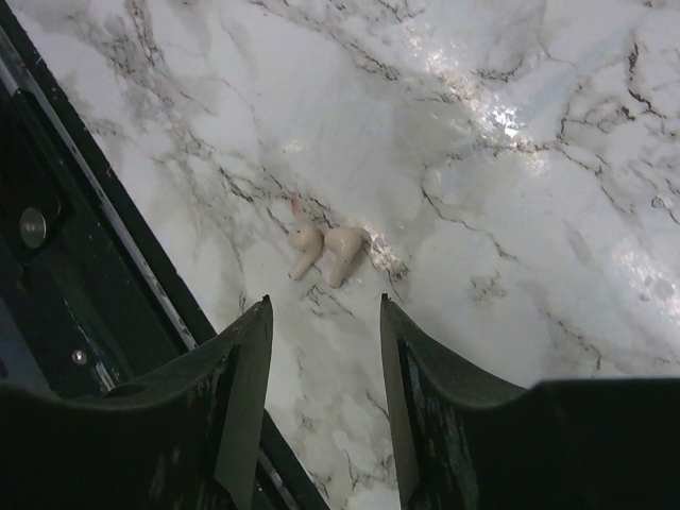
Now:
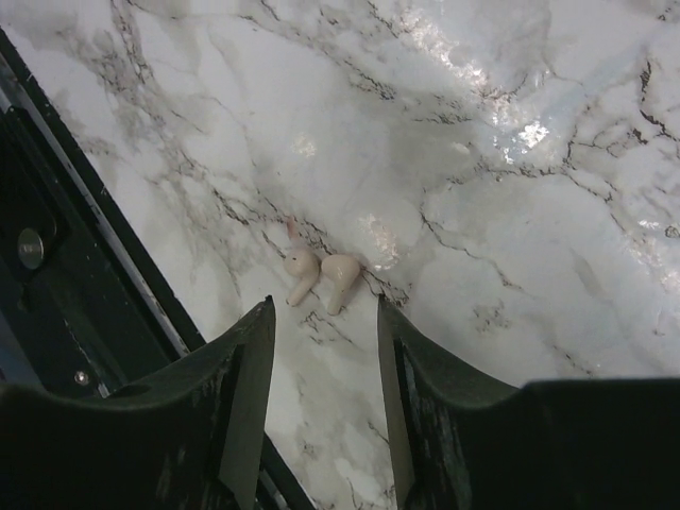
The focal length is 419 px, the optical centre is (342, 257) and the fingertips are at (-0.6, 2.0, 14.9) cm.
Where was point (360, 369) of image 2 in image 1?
[360, 341]
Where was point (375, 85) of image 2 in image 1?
[380, 67]
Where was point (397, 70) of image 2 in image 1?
[401, 53]
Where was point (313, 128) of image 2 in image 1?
[319, 107]
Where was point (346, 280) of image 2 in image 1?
[348, 253]
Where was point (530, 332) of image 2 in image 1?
[525, 300]
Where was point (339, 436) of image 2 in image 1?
[337, 408]
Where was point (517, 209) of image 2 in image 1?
[513, 183]
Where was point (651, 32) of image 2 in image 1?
[639, 17]
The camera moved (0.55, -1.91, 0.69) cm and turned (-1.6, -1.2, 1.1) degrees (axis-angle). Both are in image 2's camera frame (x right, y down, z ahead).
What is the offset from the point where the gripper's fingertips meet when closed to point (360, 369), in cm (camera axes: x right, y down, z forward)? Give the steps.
Same point in image 1: (360, 341)
Lens distortion: small
Corrected for the turn = (360, 341) rotated by (1.6, 1.2, -1.1) degrees = (370, 329)
Shift in y = 329 - 369 = -40 px
Pixels from centre = 329 - 257 = 72 px
Depth = (focal length · move down - pixels from centre · move ahead) / shift = (419 · (-1.91) - 72 · 0.69) / (-40) = (-800.29 - 49.68) / (-40) = -849.97 / (-40) = 21.2 cm
Right of the camera = (x - centre x) · depth / focal length = (360 - 342) · 21.2 / 419 = 0.9 cm
Down from the camera = (y - centre y) · depth / focal length = (369 - 257) · 21.2 / 419 = 5.7 cm
From the fingertips = (right, down, depth) - fingertips = (0.9, 5.7, 21.2) - (-0.6, 2.0, 14.9) = (1.5, 3.7, 6.3) cm
Is that point where the fingertips would close? no
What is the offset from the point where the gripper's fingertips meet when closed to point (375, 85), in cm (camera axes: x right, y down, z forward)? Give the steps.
Same point in image 1: (380, 67)
Lens distortion: small
Corrected for the turn = (380, 67) rotated by (1.6, 1.2, -1.1) degrees = (386, 52)
Shift in y = 52 - 85 = -33 px
Pixels from centre = 52 - 257 = -205 px
Depth = (focal length · move down - pixels from centre · move ahead) / shift = (419 · (-1.91) - (-205) · 0.69) / (-33) = (-800.29 - (-141.45)) / (-33) = -658.84 / (-33) = 20.0 cm
Right of the camera = (x - centre x) · depth / focal length = (375 - 342) · 20.0 / 419 = 1.6 cm
Down from the camera = (y - centre y) · depth / focal length = (85 - 257) · 20.0 / 419 = -8.2 cm
From the fingertips = (right, down, depth) - fingertips = (1.6, -8.2, 20.0) - (-0.6, 2.0, 14.9) = (2.2, -10.2, 5.1) cm
Is that point where the fingertips would close? no
